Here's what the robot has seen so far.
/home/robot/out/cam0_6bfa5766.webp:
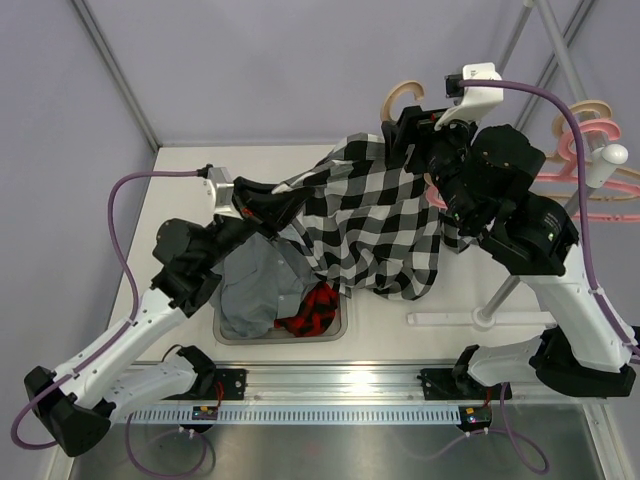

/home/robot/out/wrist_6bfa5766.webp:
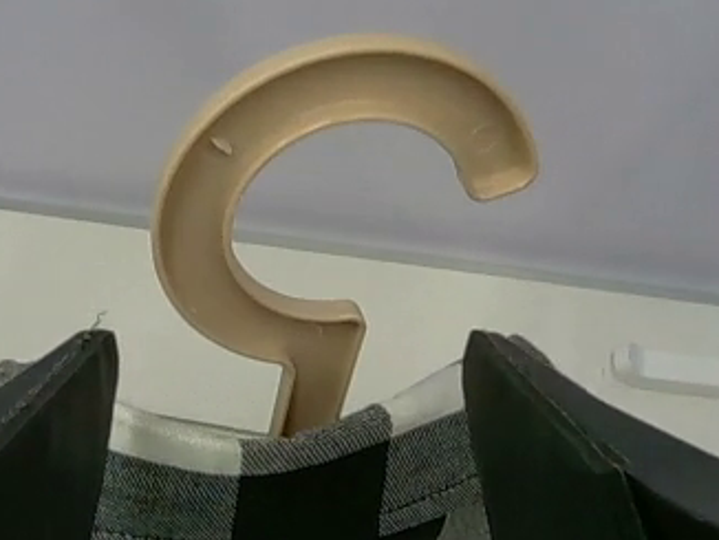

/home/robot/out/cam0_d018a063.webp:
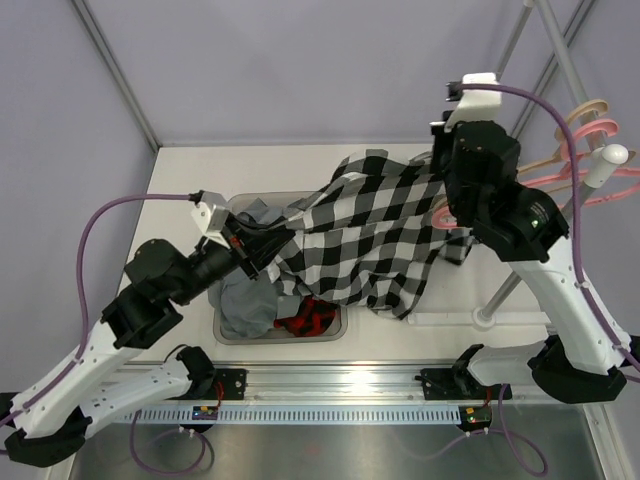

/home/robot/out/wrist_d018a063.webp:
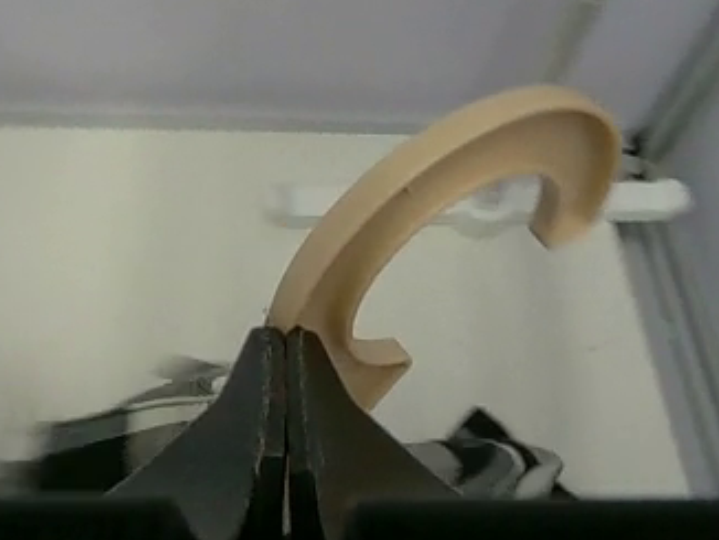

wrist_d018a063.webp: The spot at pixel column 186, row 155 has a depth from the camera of 75 cm.
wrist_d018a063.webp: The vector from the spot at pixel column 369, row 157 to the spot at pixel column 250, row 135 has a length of 11 cm.
